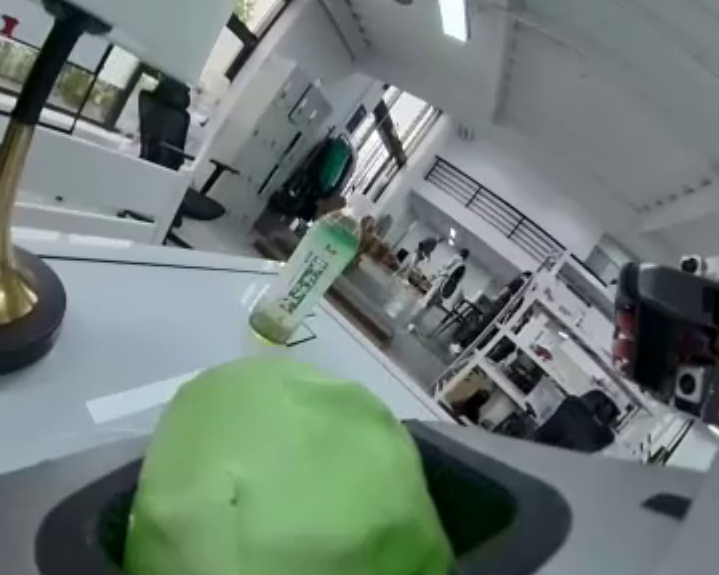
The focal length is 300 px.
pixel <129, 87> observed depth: 190 cm
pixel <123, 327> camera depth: 22 cm
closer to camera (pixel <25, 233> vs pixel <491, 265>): Pixel <25, 233>
